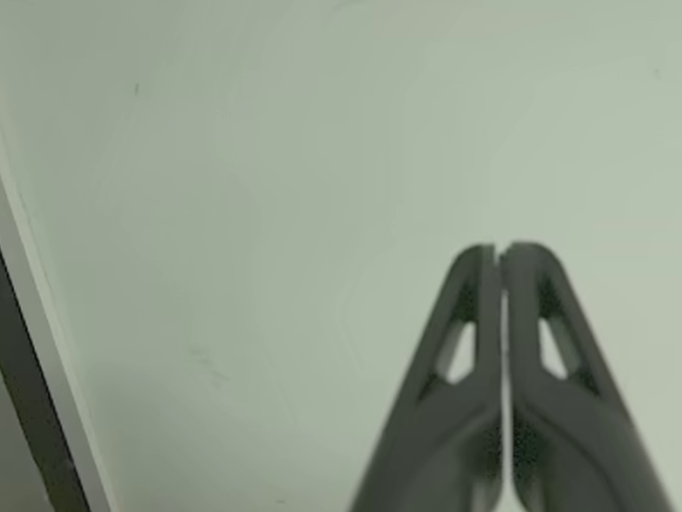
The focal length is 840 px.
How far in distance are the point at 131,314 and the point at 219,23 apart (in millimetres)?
307

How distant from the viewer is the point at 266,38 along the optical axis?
2.136 ft

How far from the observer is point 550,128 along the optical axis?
2.127 feet

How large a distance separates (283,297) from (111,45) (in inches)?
10.27

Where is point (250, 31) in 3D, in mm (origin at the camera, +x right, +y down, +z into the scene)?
(-67, -171, 650)

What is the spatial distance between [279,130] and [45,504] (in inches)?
20.96

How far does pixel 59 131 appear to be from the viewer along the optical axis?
73.1 centimetres

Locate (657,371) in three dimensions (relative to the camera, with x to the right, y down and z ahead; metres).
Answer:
(0.296, 0.110, 0.759)

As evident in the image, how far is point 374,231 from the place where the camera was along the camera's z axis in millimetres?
729

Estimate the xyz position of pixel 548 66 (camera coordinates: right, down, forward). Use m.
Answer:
(0.159, -0.146, 0.622)

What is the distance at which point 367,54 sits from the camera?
0.64m

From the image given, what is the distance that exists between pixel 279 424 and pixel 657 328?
1.263ft

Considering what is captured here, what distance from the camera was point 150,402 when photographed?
886 millimetres

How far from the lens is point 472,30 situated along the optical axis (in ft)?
2.03

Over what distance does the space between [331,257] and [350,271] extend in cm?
2.1

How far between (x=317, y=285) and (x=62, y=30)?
0.964 ft

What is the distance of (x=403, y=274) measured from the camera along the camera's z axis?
74.9 cm

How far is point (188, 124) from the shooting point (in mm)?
705
